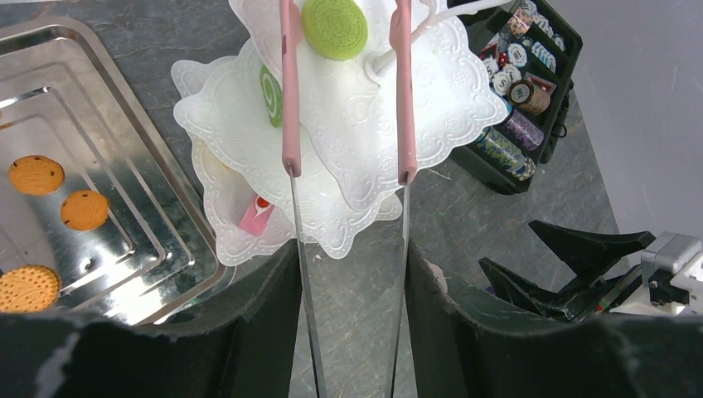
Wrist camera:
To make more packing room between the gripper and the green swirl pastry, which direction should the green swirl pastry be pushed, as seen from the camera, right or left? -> Left.
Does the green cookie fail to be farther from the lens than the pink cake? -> Yes.
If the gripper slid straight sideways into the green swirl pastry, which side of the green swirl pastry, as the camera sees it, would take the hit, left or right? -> Right.
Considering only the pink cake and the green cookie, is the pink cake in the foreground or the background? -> The background.
